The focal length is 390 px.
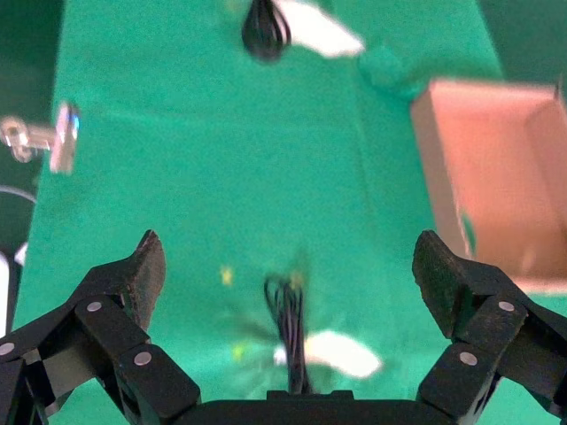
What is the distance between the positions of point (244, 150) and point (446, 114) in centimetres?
28.7

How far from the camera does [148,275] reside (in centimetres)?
12.3

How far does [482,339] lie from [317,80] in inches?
16.85

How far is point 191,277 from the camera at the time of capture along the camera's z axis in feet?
1.162

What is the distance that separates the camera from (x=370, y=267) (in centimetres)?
41.1

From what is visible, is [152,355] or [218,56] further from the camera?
[218,56]

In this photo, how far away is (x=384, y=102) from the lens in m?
0.497

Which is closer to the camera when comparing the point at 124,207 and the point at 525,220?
the point at 124,207

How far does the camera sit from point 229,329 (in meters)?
0.347

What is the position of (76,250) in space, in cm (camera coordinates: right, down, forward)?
(-18.5, 3.4, 33.4)

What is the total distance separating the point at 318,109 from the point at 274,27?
0.365 feet

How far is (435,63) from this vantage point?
0.549 m

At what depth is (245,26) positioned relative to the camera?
45.6cm

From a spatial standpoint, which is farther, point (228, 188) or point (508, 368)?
point (228, 188)

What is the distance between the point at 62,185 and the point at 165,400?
13.38 inches

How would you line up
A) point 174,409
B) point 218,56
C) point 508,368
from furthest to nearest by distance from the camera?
point 218,56, point 508,368, point 174,409

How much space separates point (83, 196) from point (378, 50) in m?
0.405

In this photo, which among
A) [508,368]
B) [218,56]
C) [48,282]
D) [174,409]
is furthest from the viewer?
[218,56]

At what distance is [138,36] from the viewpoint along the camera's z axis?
423mm

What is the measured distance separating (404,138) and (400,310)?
212 millimetres

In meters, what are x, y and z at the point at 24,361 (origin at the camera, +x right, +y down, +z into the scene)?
(-0.056, 0.033, 0.080)

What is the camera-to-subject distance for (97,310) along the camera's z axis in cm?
9.4

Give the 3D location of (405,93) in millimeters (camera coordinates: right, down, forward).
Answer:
(156, -154, 508)
